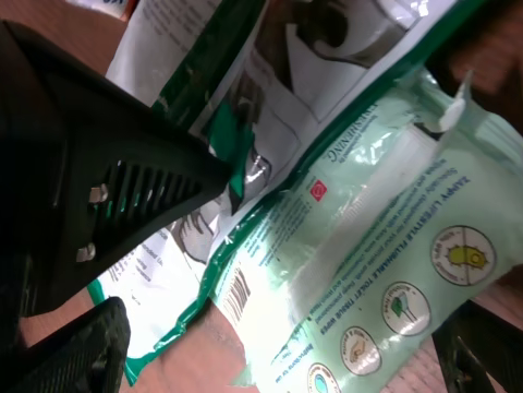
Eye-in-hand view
(1) In which direction and by how much should the end effector translate sideways to align with the package located at column 482, row 214?
A. left by 48 millimeters
B. right by 48 millimeters
Solution: B
(2) What's the camera depth reading for the package located at column 482, row 214?
A. 40 millimeters
B. 20 millimeters
C. 159 millimeters
D. 79 millimeters
Solution: D
(3) Should the arm shift up or down, in the image from its camera, to be aimed at the package located at column 482, row 214?
A. up
B. down
Solution: A
